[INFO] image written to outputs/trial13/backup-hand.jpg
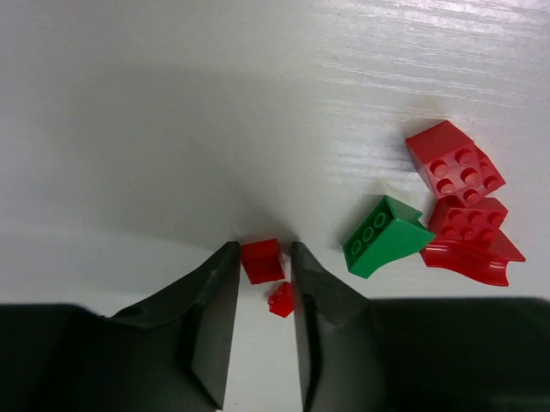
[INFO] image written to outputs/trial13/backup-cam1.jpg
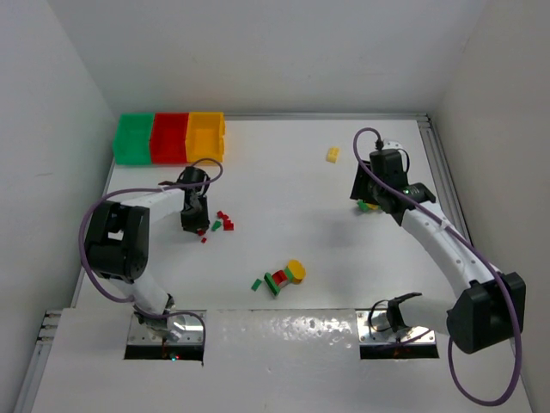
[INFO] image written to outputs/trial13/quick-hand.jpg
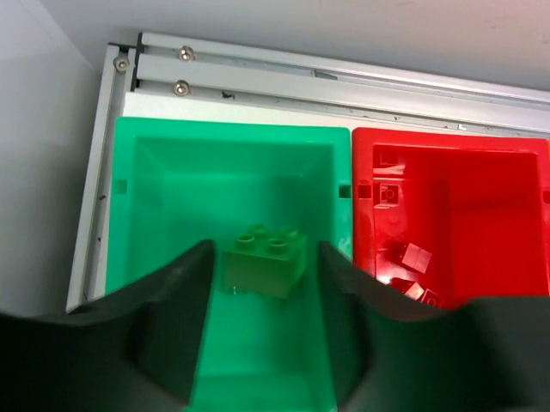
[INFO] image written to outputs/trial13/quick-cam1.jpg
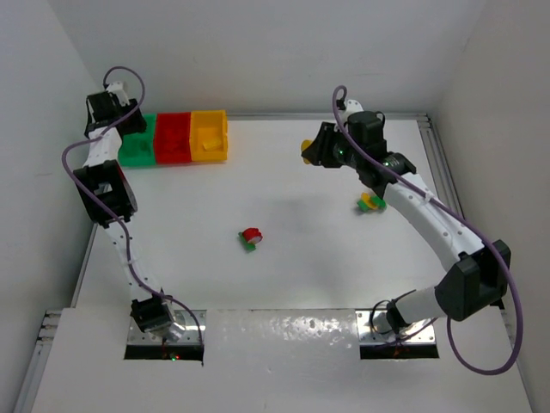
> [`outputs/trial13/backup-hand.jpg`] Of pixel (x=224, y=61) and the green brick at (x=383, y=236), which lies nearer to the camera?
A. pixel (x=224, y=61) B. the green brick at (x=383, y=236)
A.
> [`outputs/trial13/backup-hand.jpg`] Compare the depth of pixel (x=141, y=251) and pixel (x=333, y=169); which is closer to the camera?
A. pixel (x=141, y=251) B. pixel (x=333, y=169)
B.
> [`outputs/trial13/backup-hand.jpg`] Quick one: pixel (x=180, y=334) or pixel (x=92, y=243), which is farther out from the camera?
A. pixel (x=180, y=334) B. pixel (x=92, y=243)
B.
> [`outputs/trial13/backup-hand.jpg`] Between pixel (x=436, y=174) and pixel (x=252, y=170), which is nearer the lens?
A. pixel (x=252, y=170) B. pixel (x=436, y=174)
B.
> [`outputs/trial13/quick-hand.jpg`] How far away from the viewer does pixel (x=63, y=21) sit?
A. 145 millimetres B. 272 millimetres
B.
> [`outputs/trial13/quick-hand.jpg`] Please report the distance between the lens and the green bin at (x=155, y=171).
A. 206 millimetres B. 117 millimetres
A.
